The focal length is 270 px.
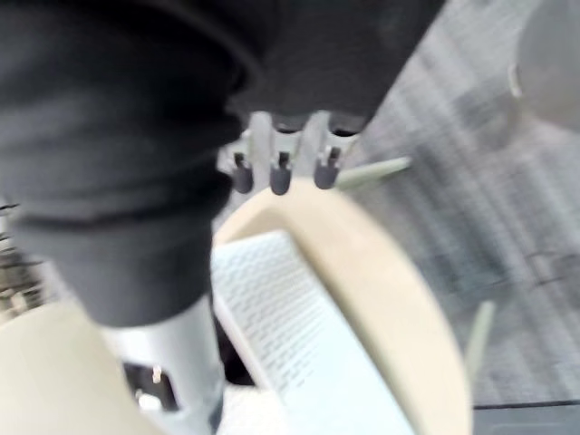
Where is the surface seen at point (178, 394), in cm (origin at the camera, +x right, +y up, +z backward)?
(-2.8, -4.4, -7.3)

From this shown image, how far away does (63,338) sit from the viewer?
0.411 metres

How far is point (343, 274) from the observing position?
26.9 cm

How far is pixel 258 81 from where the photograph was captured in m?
0.068

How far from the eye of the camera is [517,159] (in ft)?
1.597

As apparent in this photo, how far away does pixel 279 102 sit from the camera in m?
0.083

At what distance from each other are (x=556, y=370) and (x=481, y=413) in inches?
6.98

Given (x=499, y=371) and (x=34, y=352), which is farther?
(x=499, y=371)

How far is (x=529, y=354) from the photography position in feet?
1.862

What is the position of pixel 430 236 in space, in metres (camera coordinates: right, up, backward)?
(0.341, -0.022, -0.631)

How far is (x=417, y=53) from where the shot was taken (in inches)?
21.10

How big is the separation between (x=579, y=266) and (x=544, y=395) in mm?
288

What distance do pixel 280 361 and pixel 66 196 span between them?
20.5 cm

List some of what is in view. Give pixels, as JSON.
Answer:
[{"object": "basket", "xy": [281, 326]}]

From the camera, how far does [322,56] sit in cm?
6.8

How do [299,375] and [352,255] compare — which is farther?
[352,255]

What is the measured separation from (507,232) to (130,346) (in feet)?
2.175

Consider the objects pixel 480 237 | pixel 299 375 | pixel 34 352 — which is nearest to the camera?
pixel 299 375
